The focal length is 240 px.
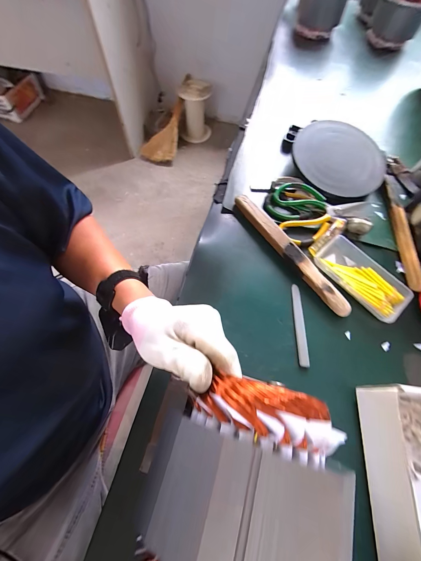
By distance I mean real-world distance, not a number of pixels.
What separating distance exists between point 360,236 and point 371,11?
97.5 centimetres

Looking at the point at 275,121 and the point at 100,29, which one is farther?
the point at 100,29

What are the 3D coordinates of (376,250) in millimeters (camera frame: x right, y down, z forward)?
(316, -58, 454)

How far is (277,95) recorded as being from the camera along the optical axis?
2.524ft

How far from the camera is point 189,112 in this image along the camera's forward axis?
1650mm

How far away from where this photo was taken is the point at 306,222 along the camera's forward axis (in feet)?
1.497

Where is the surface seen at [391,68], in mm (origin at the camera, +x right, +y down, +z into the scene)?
(602, -704, 795)

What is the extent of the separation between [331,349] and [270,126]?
82.7 centimetres

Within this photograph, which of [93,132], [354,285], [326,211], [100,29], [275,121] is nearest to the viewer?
[354,285]

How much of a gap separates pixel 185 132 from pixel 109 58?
605 millimetres

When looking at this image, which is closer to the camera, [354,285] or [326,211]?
[354,285]

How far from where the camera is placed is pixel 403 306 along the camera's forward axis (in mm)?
393

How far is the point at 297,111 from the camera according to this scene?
80.0 centimetres

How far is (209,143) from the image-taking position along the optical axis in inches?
68.02

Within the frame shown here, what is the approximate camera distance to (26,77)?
1.748 meters

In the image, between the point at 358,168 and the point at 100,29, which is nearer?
the point at 358,168

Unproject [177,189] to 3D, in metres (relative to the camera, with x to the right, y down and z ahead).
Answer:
(-0.211, -0.582, 1.525)

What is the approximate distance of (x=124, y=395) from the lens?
522 mm

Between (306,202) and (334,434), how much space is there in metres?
0.408

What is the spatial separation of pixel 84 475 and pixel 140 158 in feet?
5.592

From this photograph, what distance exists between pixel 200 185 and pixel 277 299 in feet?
4.235

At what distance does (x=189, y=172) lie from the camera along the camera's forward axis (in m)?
1.587

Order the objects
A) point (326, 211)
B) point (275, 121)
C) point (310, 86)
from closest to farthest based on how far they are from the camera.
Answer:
1. point (326, 211)
2. point (310, 86)
3. point (275, 121)
